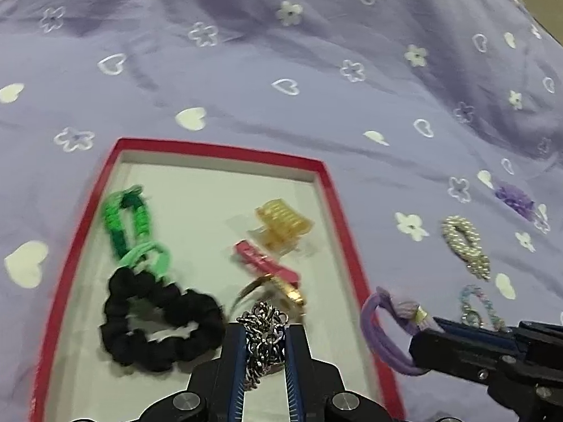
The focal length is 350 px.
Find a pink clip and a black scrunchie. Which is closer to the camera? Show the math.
Pink clip: pixel (246, 250), depth ~ 27.4 cm
Black scrunchie: pixel (130, 347), depth ~ 19.4 cm
Depths: 19.4 < 27.4
Answer: black scrunchie
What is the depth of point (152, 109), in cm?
38.0
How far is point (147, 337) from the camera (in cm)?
20.3
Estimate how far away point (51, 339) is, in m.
0.174
